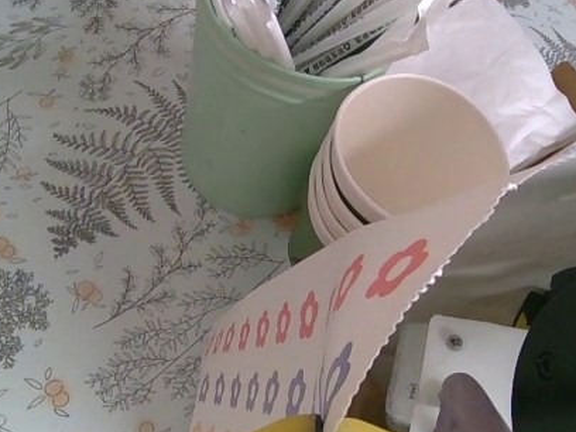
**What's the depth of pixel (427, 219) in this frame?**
10.2 cm

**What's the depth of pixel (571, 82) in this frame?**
45.6 cm

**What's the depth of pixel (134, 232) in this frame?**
37.1 cm

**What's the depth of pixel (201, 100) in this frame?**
31.6 cm

